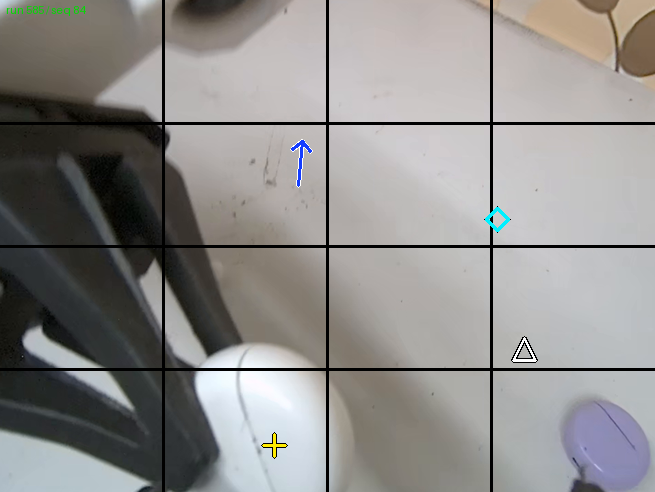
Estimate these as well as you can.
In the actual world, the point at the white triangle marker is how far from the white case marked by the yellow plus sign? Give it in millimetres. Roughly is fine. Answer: 264 mm
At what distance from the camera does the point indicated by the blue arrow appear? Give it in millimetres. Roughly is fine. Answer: 462 mm
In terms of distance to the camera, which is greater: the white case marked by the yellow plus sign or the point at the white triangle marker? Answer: the point at the white triangle marker
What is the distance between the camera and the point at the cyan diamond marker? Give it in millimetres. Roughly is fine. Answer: 400 mm
